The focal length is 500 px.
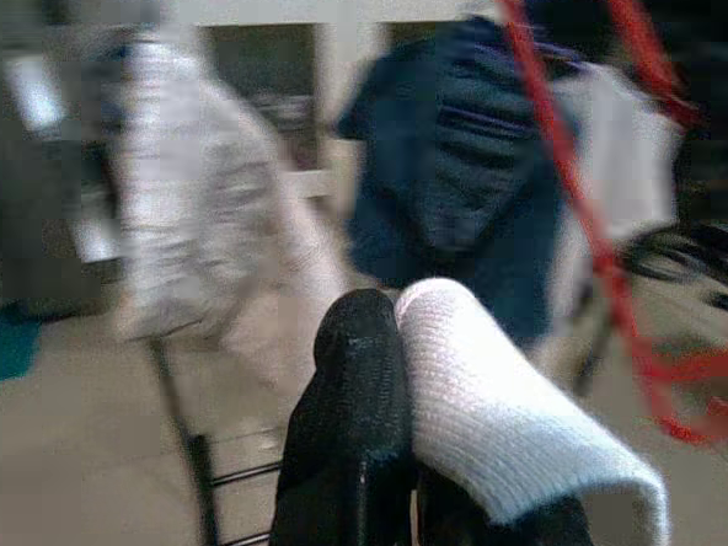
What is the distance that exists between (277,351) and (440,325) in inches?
21.28

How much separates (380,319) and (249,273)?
51.5cm

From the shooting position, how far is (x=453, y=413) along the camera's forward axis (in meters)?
0.063

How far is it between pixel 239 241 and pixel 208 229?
0.117 ft

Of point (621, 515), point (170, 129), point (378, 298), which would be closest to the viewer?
point (621, 515)

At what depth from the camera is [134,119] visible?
0.470 m

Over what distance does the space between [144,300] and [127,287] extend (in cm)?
2.2

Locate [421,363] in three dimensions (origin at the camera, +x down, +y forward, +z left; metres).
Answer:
(0.013, 0.071, -0.008)

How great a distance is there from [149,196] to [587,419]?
48.5cm

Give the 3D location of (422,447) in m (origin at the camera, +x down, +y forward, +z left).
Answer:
(0.022, 0.062, -0.007)

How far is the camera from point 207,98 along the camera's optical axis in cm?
46.9

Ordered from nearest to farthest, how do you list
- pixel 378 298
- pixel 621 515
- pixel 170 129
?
pixel 621 515 < pixel 378 298 < pixel 170 129

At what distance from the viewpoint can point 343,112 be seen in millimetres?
736

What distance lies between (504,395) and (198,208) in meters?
0.483

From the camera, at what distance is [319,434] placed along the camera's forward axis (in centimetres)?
6.0

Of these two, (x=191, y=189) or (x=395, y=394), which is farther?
(x=191, y=189)

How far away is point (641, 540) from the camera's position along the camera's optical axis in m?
0.061

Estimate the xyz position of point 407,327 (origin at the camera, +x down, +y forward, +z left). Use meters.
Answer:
(0.009, 0.081, -0.007)

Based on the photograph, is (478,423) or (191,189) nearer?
(478,423)

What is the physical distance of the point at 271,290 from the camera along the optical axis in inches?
22.04

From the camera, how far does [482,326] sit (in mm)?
78

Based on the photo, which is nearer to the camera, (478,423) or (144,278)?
(478,423)

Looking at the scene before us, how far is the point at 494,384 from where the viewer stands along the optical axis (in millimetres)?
64
